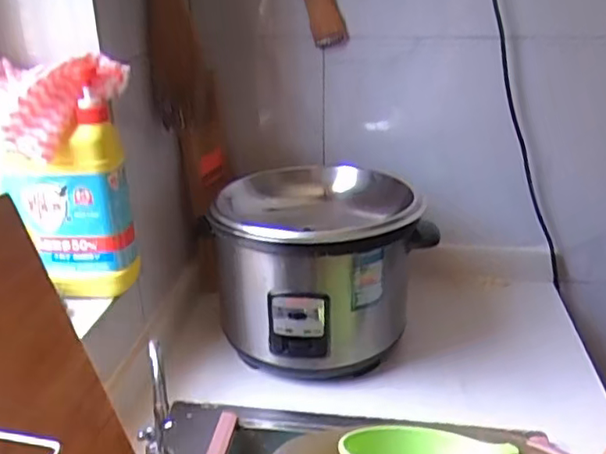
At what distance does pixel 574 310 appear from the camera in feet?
3.278

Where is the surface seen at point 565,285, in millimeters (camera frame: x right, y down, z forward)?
(437, 98, 991)

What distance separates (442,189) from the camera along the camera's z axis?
4.512 feet

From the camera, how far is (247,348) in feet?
2.552

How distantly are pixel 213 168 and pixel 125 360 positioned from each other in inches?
14.03

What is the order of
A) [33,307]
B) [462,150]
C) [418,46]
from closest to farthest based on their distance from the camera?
[33,307]
[418,46]
[462,150]

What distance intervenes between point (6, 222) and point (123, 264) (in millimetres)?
272

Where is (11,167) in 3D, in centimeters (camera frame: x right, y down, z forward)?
(-31.3, -6.4, 64.0)

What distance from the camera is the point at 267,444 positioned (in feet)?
2.361

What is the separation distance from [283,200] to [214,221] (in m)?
0.162

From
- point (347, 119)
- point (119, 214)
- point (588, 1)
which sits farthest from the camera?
point (347, 119)

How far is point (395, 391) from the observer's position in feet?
2.608

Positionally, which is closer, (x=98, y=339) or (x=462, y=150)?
(x=98, y=339)

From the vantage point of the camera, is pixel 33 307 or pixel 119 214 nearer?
pixel 33 307

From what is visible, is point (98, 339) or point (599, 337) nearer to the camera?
point (98, 339)

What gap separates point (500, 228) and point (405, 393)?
0.815 m

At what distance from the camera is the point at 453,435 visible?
657 mm

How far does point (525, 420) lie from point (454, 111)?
2.123ft

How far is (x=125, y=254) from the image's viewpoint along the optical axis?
0.713m

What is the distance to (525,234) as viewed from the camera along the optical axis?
1513 mm

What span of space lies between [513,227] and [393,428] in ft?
3.063

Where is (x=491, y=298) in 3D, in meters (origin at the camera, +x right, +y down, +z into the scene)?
(0.319, 0.121, 1.009)

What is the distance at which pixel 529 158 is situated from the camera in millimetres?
913
